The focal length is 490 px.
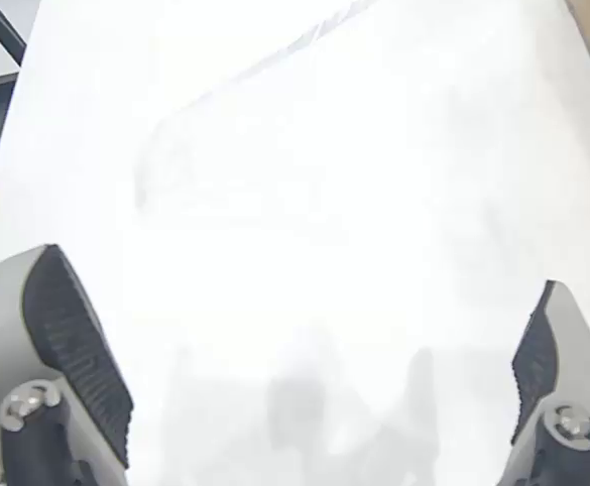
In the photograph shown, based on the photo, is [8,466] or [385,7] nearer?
[8,466]

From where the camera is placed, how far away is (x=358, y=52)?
31.5 centimetres

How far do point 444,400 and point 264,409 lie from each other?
81 mm

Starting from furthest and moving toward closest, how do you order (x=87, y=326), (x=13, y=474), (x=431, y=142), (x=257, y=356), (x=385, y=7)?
(x=385, y=7) → (x=431, y=142) → (x=257, y=356) → (x=87, y=326) → (x=13, y=474)

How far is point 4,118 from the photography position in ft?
2.124

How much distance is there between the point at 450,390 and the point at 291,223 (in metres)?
0.117

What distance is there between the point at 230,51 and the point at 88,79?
0.104 meters

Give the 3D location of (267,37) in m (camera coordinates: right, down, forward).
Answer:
(-0.019, -0.141, 0.335)

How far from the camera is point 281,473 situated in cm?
20.7

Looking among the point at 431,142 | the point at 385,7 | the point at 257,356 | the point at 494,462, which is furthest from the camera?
the point at 385,7

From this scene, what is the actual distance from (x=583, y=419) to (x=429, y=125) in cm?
22.4

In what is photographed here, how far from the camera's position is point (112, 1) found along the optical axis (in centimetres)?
38.1

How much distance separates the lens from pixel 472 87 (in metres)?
0.289

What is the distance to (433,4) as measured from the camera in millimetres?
326

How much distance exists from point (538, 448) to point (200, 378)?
0.590ft

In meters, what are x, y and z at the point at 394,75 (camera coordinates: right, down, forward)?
(0.062, -0.104, 0.302)

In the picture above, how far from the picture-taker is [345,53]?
317 millimetres

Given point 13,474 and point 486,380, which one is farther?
point 486,380

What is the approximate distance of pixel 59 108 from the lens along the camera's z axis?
33.5 centimetres

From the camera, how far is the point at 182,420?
8.84 inches

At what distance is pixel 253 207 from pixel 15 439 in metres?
0.206

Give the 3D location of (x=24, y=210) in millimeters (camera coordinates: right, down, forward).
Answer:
(-168, -20, 298)

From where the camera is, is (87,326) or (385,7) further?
(385,7)
